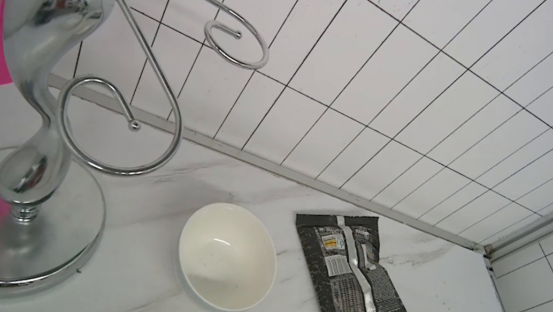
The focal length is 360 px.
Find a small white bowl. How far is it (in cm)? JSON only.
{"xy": [227, 251], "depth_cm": 46.1}
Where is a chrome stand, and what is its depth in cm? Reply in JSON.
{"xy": [24, 240], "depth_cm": 35.3}
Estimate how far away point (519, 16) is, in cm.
47.4
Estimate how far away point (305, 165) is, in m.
0.663
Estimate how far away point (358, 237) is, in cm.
60.6
